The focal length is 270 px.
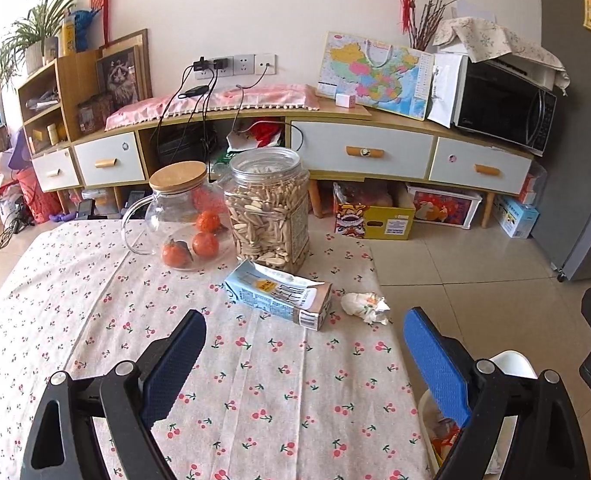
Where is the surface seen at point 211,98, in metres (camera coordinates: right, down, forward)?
(-0.284, -0.472, 0.771)

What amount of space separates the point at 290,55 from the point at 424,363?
3.581 ft

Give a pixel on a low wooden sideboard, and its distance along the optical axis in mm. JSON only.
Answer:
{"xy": [354, 144], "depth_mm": 800}

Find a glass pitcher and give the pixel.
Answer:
(181,214)

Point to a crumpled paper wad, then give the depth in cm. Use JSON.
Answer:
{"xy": [365, 305], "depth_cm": 29.4}

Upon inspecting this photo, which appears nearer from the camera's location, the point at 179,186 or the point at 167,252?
the point at 179,186

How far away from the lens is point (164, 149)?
0.861 meters

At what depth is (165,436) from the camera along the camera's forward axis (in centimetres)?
18.5

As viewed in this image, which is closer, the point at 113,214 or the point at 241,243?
the point at 241,243

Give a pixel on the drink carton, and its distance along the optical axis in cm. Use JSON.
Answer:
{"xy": [279, 299], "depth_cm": 28.7}

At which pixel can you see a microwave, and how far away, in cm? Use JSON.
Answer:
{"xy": [505, 103], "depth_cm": 59.1}

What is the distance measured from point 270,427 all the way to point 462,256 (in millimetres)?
923

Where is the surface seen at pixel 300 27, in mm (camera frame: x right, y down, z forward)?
(9, -815, 785)

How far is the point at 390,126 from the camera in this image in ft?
2.470

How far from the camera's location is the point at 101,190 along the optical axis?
3.113ft

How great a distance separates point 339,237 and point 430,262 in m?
0.569

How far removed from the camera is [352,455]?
18.0cm

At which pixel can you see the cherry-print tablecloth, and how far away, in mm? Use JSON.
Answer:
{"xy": [94, 301], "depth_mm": 302}

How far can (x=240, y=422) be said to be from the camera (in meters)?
0.208

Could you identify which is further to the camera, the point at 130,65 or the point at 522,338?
the point at 130,65

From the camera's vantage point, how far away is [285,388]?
238 mm

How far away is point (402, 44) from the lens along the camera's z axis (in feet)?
2.496

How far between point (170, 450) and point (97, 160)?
1094mm
